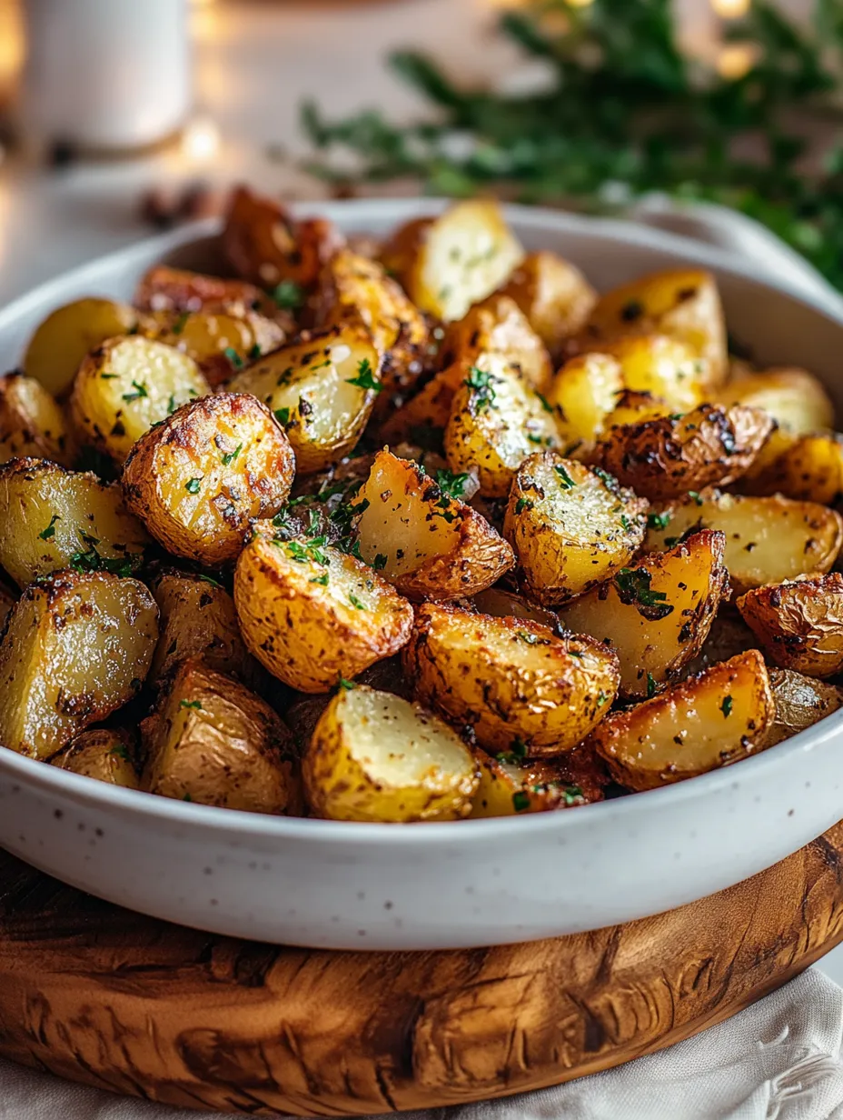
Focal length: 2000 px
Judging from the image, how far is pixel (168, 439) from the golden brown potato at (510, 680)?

The estimated distance from the golden brown potato at (510, 680) to pixel (168, 439) is 103 millimetres.

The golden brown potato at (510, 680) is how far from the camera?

The golden brown potato at (510, 680) lies at roughly 449 millimetres from the camera.

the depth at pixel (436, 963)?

Seen from the camera, pixel (436, 963) lies at a depth of 463 millimetres.

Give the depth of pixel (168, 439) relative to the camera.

From where the picture was taken, pixel (168, 439) is about 480 millimetres away.

